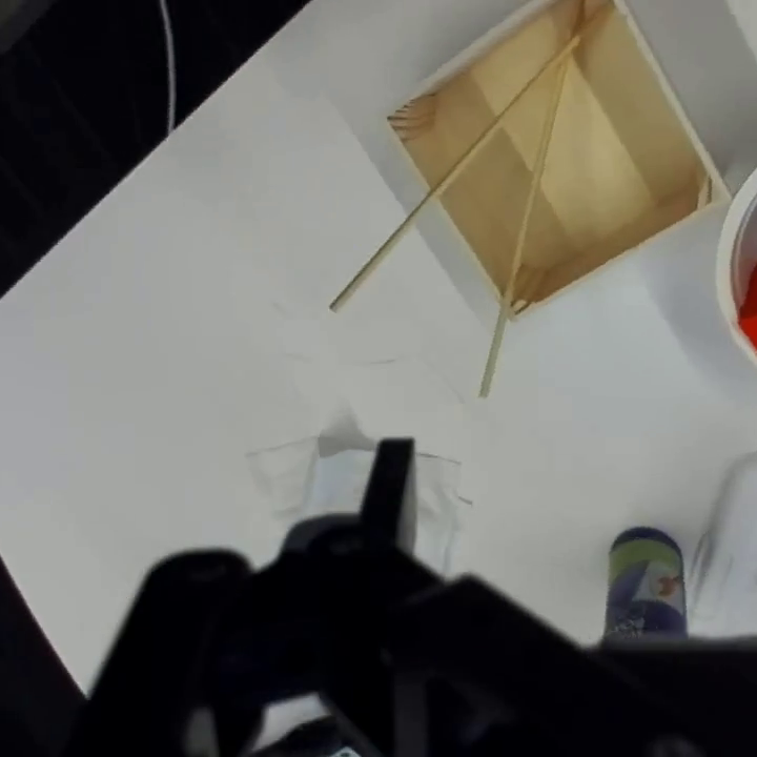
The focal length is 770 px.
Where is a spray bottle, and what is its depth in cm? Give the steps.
Location: (647, 589)
Edges: (608, 583), (685, 582)
Span in the image = sqrt((685 - 608)^2 + (583 - 582)^2) = 77 px
True span ≈ 4.9 cm
Distance = focal length * true span / span in the image = 770 * 4.9 / 77 = 49.0 cm
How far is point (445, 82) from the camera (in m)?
0.423
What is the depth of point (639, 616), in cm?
45.8
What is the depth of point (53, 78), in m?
1.321
